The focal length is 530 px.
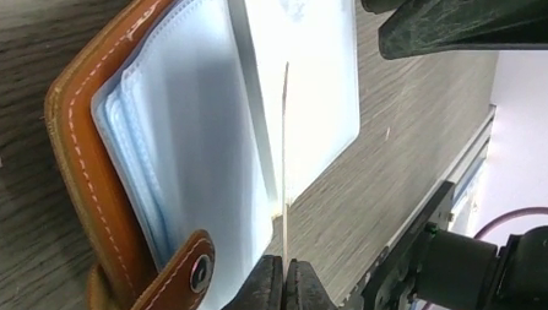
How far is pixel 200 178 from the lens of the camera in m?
0.141

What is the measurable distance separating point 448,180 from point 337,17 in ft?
1.167

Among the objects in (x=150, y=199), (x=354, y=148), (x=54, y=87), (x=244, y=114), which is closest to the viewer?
(x=54, y=87)

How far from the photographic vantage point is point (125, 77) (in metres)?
0.107

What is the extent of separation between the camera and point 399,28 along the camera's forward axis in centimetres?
19.6

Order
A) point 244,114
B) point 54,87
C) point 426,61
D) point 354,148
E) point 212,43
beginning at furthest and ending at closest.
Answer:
point 426,61, point 354,148, point 244,114, point 212,43, point 54,87

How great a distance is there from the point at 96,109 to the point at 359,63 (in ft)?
0.613

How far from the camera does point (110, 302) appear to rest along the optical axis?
0.113 m

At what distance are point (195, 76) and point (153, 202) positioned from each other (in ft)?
0.116

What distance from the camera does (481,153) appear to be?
0.641m

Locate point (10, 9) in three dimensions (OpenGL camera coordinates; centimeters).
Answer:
(-5.2, 2.8, -10.9)

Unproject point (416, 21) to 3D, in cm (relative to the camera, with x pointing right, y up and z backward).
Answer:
(5.1, 4.7, -19.3)

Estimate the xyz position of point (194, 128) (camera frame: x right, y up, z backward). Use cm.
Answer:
(-2.0, 0.7, -13.6)

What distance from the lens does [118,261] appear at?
11.2cm

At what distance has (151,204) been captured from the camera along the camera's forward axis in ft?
0.388

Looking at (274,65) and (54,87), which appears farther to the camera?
(274,65)

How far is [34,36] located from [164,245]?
2.08 inches

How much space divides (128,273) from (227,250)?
50mm

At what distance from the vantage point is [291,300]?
4.22 inches

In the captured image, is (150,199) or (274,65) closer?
(150,199)

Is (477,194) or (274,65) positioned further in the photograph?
(477,194)

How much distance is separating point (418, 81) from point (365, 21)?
4.43 inches

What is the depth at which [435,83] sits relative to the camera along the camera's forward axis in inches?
15.71
